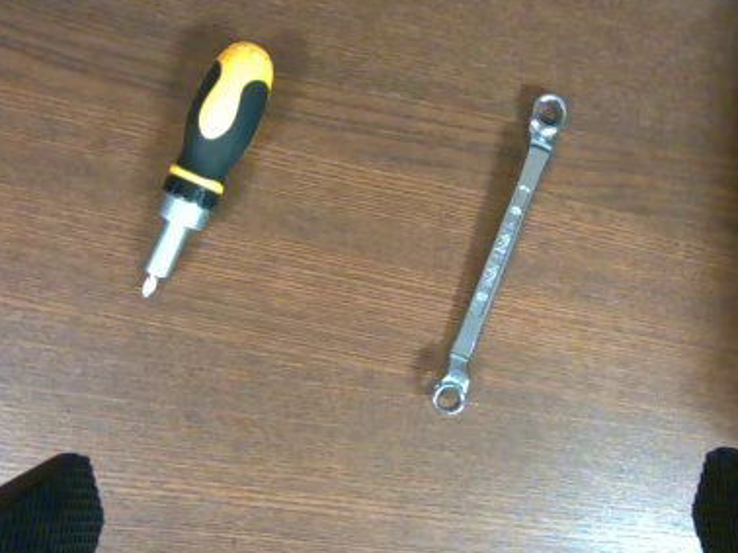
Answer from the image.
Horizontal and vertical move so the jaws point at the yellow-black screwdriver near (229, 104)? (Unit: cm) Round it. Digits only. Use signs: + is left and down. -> [7, -1]
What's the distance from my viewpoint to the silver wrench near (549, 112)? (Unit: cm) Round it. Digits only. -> 33
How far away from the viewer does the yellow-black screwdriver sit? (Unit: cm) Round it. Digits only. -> 27
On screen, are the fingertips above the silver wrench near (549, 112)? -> no
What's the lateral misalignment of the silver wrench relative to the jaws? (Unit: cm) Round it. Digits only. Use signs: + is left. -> -8
